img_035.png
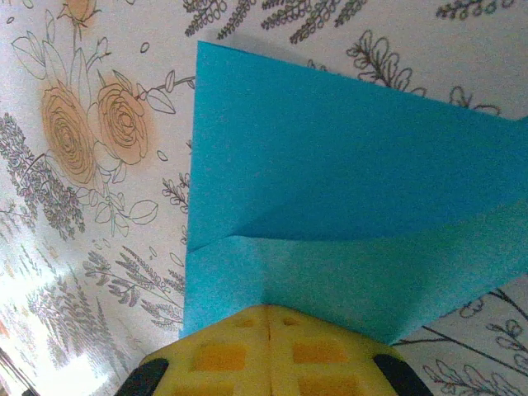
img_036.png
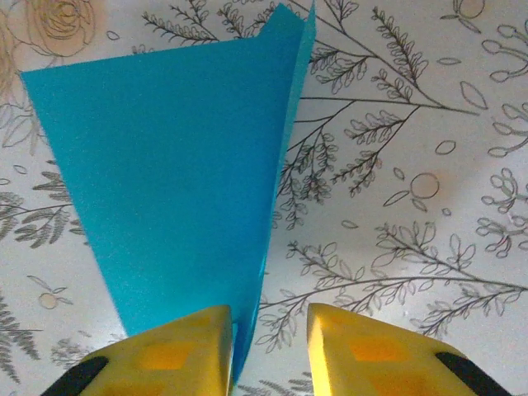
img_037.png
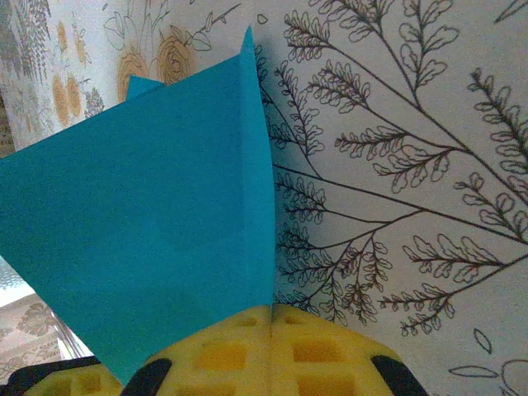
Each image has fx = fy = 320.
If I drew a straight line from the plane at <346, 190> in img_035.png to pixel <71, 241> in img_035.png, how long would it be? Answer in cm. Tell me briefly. Roughly 15.3cm.
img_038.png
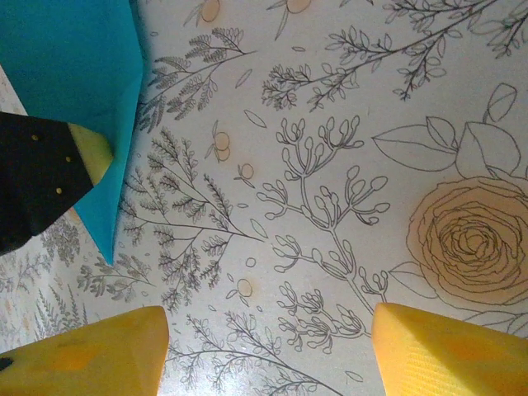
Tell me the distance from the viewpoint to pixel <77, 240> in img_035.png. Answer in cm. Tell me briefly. Roughly 15.9cm.
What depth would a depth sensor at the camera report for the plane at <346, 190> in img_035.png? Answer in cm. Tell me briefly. It's roughly 6.4cm from the lens.
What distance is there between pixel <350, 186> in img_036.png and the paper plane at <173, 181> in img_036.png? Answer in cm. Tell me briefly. They're about 6.1cm apart.
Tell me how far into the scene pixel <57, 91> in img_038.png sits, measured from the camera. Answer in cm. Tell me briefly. I'd say 19.9cm.
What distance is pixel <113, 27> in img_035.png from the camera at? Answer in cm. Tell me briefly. That's 9.1cm.
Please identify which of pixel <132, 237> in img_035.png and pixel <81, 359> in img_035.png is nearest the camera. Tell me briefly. That's pixel <132, 237> in img_035.png.
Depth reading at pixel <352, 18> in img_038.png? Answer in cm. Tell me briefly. Its depth is about 10.9cm.
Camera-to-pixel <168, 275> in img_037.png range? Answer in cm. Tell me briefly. It's about 10.7cm away.
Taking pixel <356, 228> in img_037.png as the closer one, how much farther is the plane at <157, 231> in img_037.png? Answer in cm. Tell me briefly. The plane at <157, 231> in img_037.png sits 2.2cm further back.
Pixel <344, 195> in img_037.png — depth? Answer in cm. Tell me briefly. Maybe 8.2cm.
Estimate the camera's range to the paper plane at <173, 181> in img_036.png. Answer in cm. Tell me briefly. I'd estimate 11.1cm.
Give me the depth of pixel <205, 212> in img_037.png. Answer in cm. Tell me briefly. Around 10.3cm.
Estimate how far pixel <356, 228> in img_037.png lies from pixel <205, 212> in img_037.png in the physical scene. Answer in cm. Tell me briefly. It comes to 4.8cm.
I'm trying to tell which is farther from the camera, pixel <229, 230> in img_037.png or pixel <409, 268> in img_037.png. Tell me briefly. The more distant is pixel <229, 230> in img_037.png.
